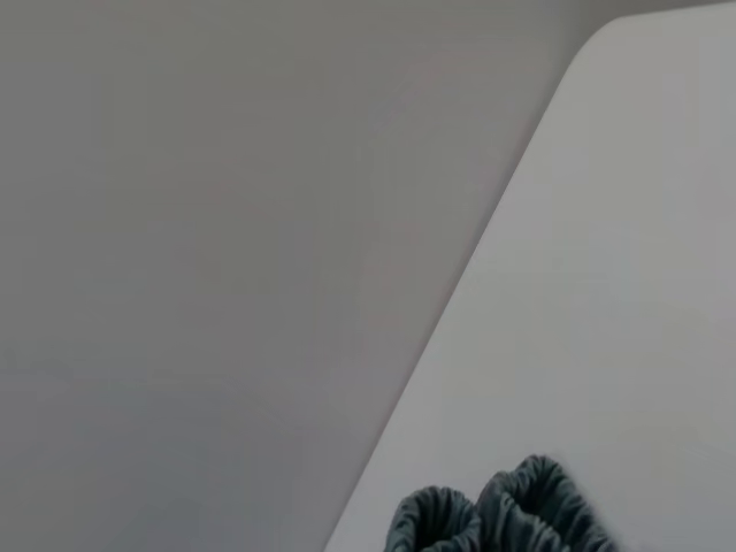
From the lens, the spot at pixel 558,179 is about 34.5 cm away.
Out of the spot at pixel 506,416 and the spot at pixel 362,170, the one further from the camera is the spot at pixel 362,170.
The distance from the camera to the spot at pixel 497,319 is 34.4 cm.
